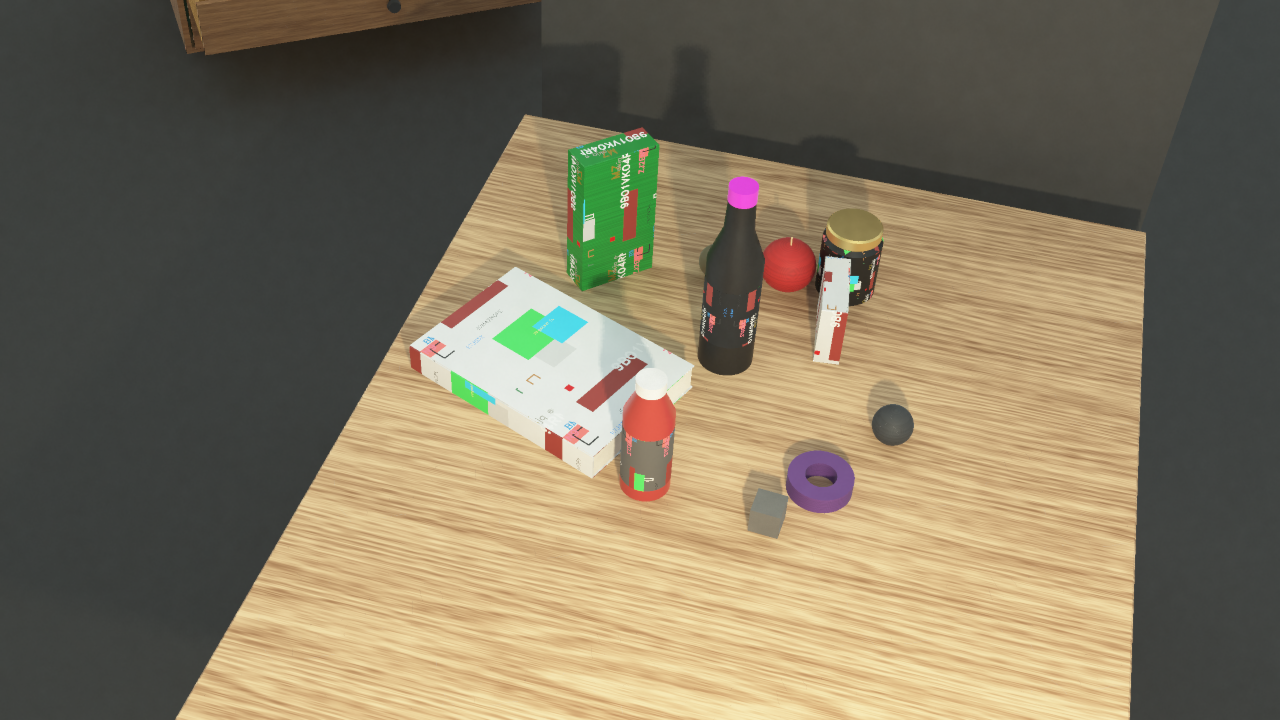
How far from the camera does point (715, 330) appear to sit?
5.169ft

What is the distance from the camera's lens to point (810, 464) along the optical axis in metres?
1.499

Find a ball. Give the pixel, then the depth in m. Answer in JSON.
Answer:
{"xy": [892, 424], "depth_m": 1.520}

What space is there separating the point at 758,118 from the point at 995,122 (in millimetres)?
307

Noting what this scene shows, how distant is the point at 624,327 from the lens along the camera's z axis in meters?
1.616

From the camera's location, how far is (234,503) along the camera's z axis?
227.9 centimetres

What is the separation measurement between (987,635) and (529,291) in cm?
61.3

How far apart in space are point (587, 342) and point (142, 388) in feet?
3.740

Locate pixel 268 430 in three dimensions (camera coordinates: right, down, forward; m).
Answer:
(-0.592, 0.112, 2.392)

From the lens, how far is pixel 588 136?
1924 millimetres

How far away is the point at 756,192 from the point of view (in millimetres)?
1472

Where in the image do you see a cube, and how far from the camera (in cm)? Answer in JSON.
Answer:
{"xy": [767, 513], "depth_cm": 143.5}

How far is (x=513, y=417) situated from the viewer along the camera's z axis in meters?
1.529

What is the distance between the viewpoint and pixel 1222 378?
2574 millimetres

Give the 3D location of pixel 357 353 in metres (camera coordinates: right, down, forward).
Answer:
(-0.476, -0.011, 2.529)

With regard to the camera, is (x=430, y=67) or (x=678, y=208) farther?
(x=430, y=67)

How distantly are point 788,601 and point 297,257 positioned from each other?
1562 mm

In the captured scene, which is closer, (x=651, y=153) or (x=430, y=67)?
(x=651, y=153)

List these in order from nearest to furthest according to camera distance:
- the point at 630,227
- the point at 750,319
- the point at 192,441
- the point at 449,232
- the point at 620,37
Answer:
the point at 750,319 → the point at 630,227 → the point at 620,37 → the point at 192,441 → the point at 449,232
